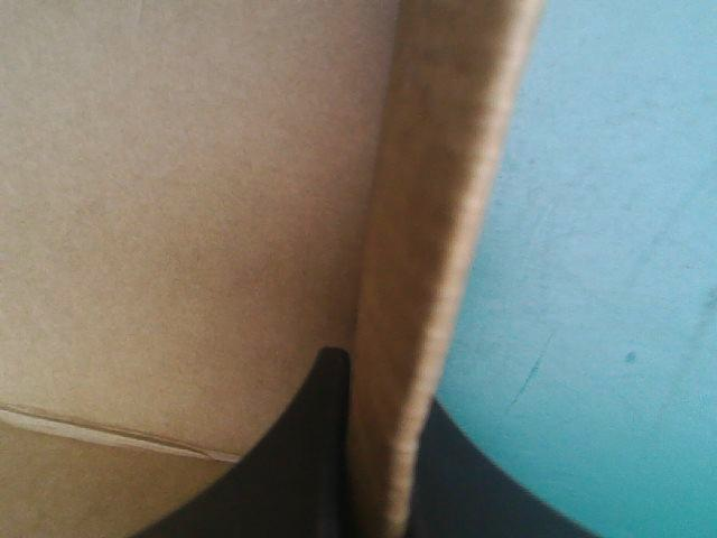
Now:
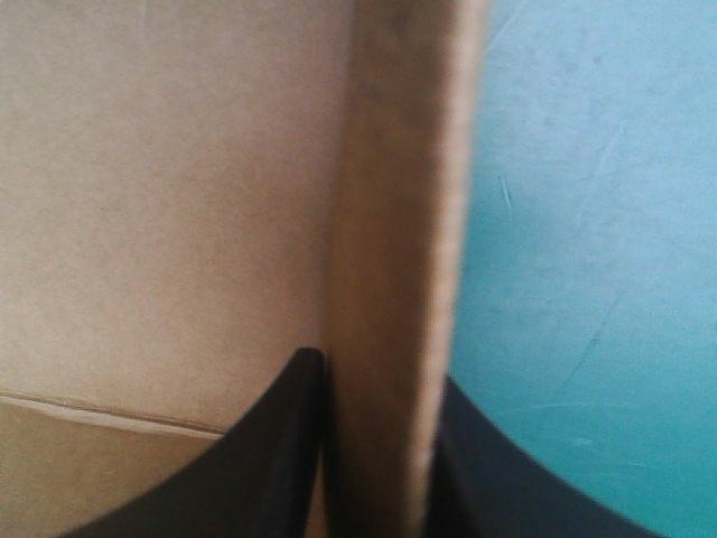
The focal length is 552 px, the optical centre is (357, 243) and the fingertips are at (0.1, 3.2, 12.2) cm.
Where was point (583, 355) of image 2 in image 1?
[525, 380]
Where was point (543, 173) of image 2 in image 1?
[495, 239]
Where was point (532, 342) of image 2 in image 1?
[487, 368]
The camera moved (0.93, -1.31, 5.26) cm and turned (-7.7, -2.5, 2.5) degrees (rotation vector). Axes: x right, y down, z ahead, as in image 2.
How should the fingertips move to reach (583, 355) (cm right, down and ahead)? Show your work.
Same point in image 1: (525, 380)
Lens distortion: small
Without the rotation = (525, 380) rotated by (7.7, 2.5, -2.5) degrees = (552, 297)
Disparity in y = 297 - 355 = -58 px
Pixels from centre = 297 - 243 = 54 px
Depth = (focal length · move down - pixels from centre · move ahead) / disparity = (552 · (-1.31) - 54 · 5.26) / (-58) = (-723.12 - 284.04) / (-58) = -1007.16 / (-58) = 17.4 cm
Right of the camera = (x - centre x) · depth / focal length = (583 - 357) · 17.4 / 552 = 7.1 cm
Down from the camera = (y - centre y) · depth / focal length = (355 - 243) · 17.4 / 552 = 3.5 cm
From the fingertips = (right, down, depth) - fingertips = (7.1, 3.5, 17.4) - (0.1, 3.2, 12.2) = (7.0, 0.3, 5.2) cm
Between the fingers? no
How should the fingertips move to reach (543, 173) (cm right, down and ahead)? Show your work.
Same point in image 1: (495, 239)
Lens distortion: small
Without the rotation = (495, 239) rotated by (7.7, 2.5, -2.5) degrees = (521, 157)
Disparity in x = 521 - 543 = -22 px
Pixels from centre = 521 - 357 = 164 px
Depth = (focal length · move right - pixels from centre · move ahead) / disparity = (552 · 0.93 - 164 · 5.26) / (-22) = (513.36 - 862.64) / (-22) = -349.28 / (-22) = 15.9 cm
Right of the camera = (x - centre x) · depth / focal length = (543 - 357) · 15.9 / 552 = 5.4 cm
Down from the camera = (y - centre y) · depth / focal length = (173 - 243) · 15.9 / 552 = -2.0 cm
From the fingertips = (right, down, depth) - fingertips = (5.4, -2.0, 15.9) - (0.1, 3.2, 12.2) = (5.3, -5.2, 3.7) cm
Between the fingers? no
